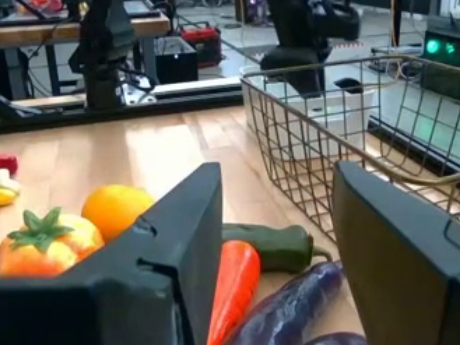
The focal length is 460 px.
Move the jaws to point at the orange at (115, 204): how far each way in centimetres?
11.7 cm to the left / 16.3 cm down
